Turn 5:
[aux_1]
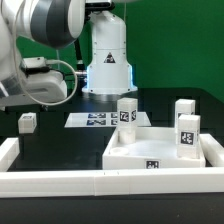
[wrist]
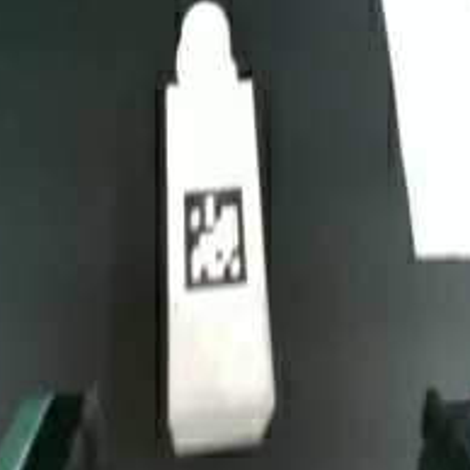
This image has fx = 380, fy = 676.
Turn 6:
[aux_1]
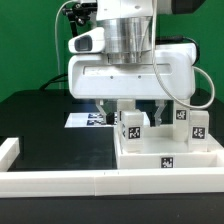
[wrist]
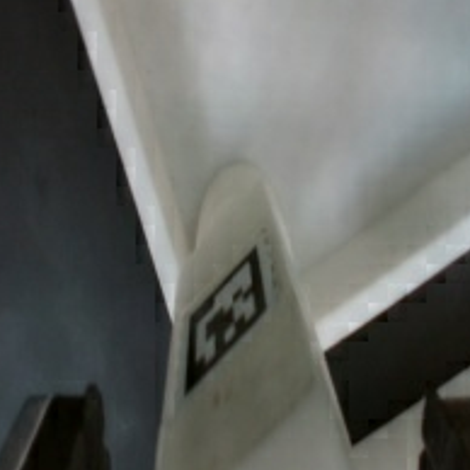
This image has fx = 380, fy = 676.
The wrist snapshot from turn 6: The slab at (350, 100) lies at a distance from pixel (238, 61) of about 4.3 centimeters.
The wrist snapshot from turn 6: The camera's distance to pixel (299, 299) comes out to 7.4 centimeters.
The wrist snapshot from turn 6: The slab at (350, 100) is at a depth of 14.3 centimeters.
